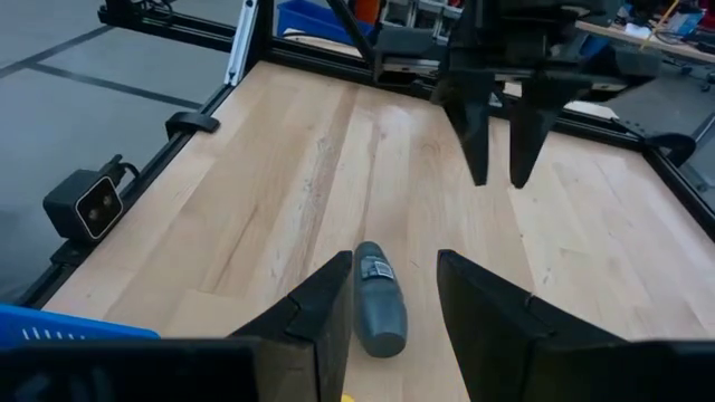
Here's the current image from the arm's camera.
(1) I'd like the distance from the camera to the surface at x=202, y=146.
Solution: 0.437 m.
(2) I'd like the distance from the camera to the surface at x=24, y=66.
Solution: 1.941 m.
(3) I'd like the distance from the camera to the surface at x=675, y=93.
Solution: 3.711 m.
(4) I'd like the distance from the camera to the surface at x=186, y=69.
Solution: 2.260 m.
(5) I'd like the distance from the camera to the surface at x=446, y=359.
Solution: 0.300 m.
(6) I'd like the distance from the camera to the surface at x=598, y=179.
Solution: 0.568 m.
